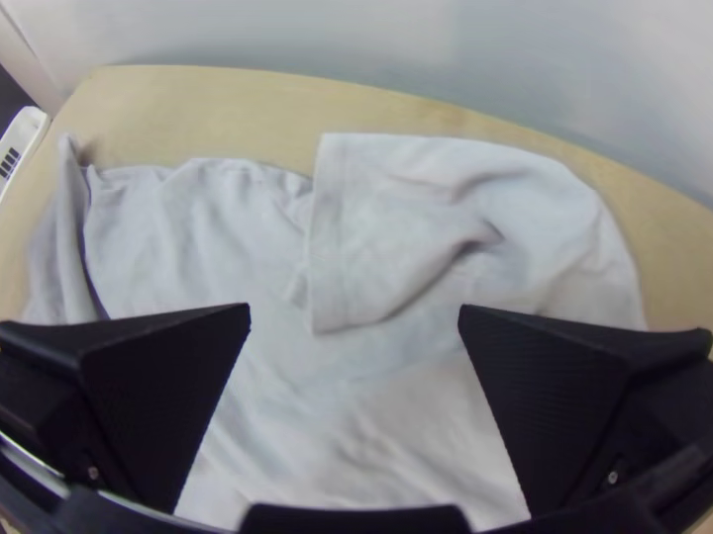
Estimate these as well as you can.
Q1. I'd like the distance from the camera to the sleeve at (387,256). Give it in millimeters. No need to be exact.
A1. roughly 204 millimetres

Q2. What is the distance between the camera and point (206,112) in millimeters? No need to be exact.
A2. roughly 272 millimetres

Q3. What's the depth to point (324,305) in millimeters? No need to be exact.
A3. roughly 200 millimetres

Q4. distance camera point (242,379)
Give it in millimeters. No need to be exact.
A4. roughly 193 millimetres

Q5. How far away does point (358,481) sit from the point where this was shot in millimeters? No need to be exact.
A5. roughly 165 millimetres

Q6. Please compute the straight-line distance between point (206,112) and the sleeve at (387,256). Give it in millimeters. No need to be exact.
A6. roughly 221 millimetres

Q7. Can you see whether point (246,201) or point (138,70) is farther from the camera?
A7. point (138,70)

